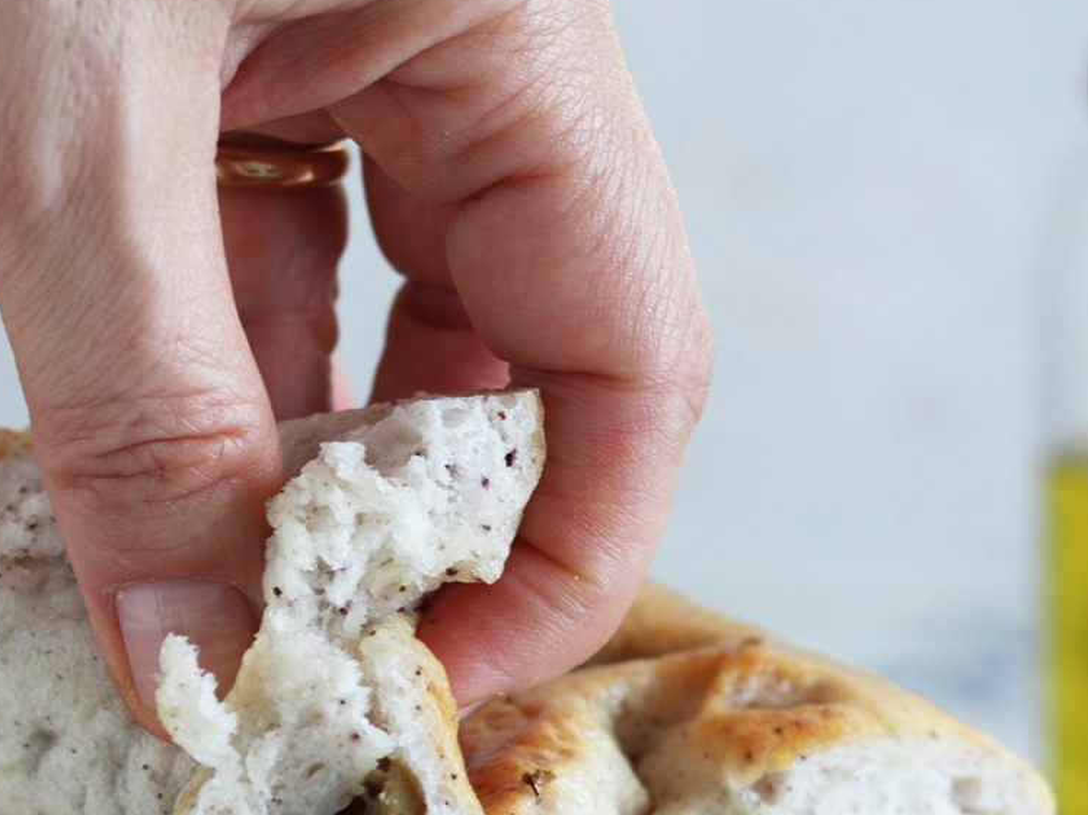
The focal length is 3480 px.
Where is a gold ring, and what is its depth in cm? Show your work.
Pixel: (280, 163)
Opposite edges: (217, 163), (348, 165)
Apparent size = √((348 − 217)² + (165 − 163)²) = 131 px
Real size ≈ 1.6 cm
Distance from the camera = focal length × real size / apparent size = 3480 × 1.6 / 131 = 42.5 cm
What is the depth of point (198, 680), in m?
0.349
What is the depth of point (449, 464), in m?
0.361
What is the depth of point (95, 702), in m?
0.376
